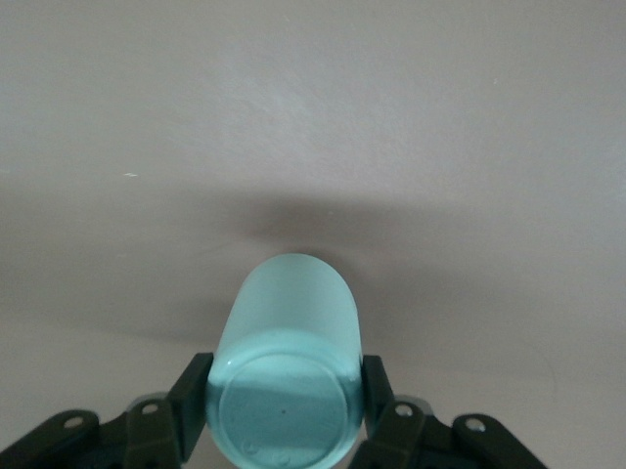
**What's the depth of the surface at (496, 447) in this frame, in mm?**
96

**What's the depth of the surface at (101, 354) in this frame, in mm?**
278

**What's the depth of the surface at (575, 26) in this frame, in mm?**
238

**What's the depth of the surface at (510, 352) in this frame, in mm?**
278

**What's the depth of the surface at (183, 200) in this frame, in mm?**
258

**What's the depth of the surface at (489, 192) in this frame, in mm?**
257

